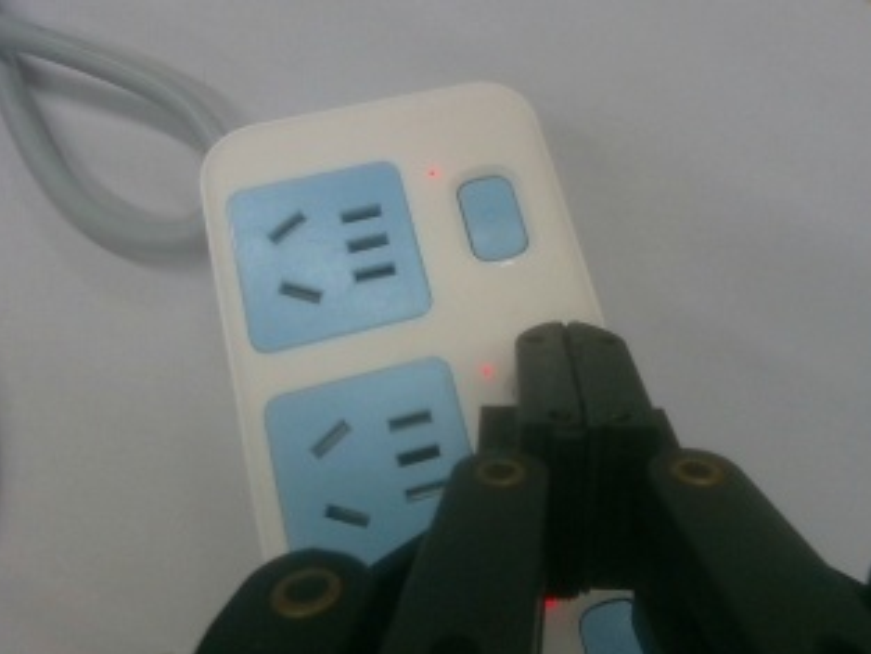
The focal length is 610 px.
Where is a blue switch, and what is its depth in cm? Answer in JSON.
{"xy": [493, 218], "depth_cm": 12.1}
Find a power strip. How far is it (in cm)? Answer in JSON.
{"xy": [396, 251], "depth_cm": 11.8}
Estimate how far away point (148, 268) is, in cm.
14.3
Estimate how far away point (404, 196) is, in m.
0.121
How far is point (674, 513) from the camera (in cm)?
6.5
